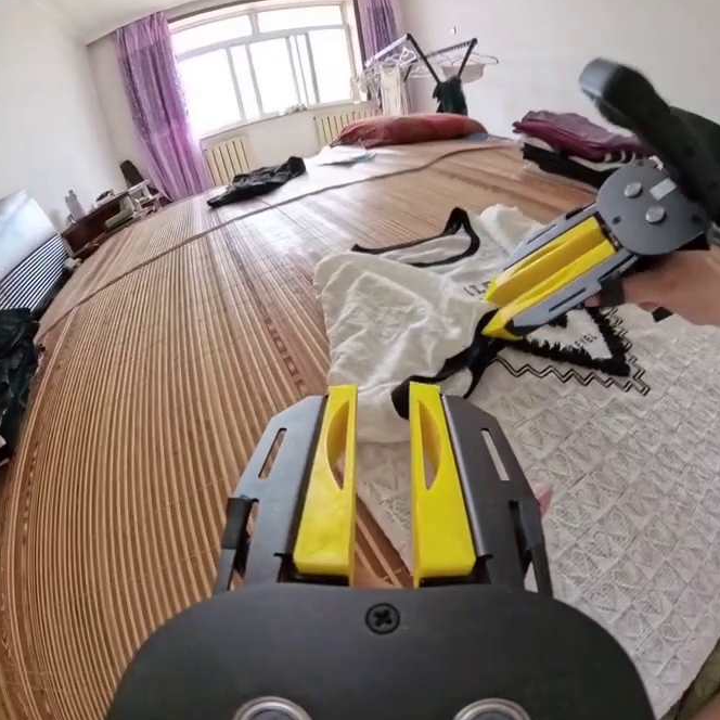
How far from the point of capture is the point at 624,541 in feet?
0.492

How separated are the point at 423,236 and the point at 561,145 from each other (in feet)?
1.955

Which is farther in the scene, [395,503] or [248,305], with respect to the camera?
[248,305]

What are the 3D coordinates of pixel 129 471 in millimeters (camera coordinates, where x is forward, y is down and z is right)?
(280, 120, -268)

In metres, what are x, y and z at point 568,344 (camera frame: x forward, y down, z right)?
(0.302, -0.022, 0.239)

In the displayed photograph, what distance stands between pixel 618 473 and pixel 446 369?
185 millimetres

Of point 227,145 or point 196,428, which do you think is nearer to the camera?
point 196,428

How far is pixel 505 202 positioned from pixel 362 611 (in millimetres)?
828

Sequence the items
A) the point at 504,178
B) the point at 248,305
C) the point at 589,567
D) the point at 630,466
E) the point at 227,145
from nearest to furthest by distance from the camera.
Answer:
the point at 589,567 < the point at 630,466 < the point at 248,305 < the point at 504,178 < the point at 227,145

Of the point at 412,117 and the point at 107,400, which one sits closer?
the point at 107,400

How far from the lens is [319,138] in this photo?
12.106ft

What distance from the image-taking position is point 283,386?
33.5 cm

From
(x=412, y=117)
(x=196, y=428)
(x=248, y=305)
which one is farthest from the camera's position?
(x=412, y=117)

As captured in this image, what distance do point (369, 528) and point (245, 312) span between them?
0.366 m

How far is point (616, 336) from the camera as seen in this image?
11.77 inches

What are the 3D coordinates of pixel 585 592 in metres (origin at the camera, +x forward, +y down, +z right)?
(0.135, 0.160, 0.156)

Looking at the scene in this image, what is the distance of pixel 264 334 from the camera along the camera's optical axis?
0.409 m

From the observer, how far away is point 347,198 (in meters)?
0.774

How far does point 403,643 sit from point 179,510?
0.940 feet

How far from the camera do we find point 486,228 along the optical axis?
523 millimetres

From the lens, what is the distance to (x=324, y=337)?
0.383m

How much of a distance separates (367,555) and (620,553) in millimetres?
198

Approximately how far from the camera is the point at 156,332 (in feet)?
1.545
